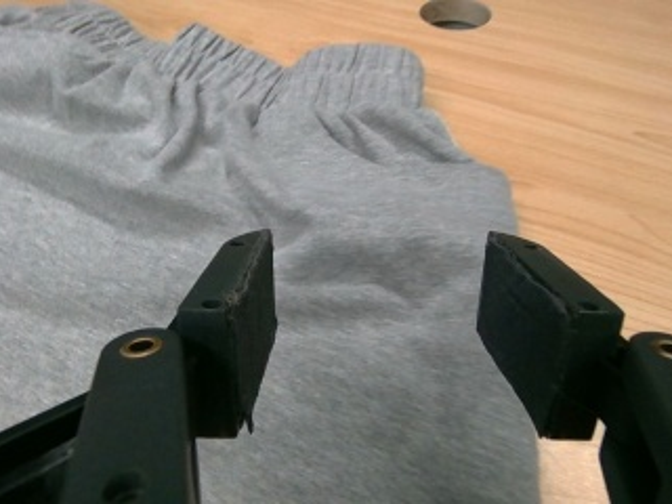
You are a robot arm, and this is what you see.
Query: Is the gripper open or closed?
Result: Open
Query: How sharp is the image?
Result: Slightly soft and blurry
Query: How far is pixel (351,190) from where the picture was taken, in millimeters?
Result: 193
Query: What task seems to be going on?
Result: The gripper seems to be about to handle a grey garment lying on a wooden table.
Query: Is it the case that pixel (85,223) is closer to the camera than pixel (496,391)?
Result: No
